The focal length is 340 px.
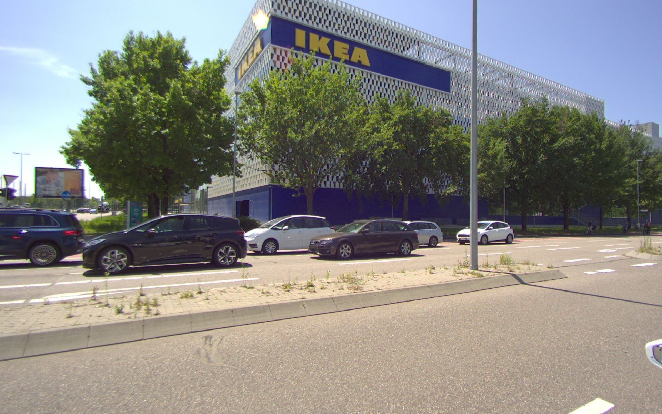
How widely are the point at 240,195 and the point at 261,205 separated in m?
10.3

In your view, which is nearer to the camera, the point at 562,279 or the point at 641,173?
the point at 562,279

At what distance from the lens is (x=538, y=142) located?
4057 centimetres

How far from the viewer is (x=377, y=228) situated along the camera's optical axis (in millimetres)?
13042

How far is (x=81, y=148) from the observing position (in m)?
22.8

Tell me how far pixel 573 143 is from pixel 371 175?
24.2 m

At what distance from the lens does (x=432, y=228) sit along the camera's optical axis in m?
19.1

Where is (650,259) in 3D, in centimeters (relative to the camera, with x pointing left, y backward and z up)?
(-1020, -1094, -156)

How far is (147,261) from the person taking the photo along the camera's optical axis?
29.1 feet

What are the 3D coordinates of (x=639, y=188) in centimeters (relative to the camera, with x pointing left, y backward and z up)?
(-5013, -5568, 323)

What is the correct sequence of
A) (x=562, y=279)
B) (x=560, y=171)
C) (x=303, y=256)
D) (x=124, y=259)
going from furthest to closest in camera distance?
(x=560, y=171)
(x=303, y=256)
(x=124, y=259)
(x=562, y=279)

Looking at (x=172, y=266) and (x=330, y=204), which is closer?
(x=172, y=266)

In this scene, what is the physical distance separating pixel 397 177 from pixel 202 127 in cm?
1808

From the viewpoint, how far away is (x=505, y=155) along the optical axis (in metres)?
42.3

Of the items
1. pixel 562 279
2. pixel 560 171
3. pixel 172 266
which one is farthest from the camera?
pixel 560 171

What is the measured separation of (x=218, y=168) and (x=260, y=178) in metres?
17.9

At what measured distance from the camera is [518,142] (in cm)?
4162

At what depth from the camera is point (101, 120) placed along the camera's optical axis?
22534mm

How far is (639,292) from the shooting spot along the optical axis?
647 cm

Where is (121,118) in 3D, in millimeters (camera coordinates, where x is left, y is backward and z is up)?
(13540, -21732, 5614)

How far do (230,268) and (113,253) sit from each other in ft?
9.47

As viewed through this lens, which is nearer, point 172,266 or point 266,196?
point 172,266

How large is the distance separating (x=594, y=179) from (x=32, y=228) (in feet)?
181
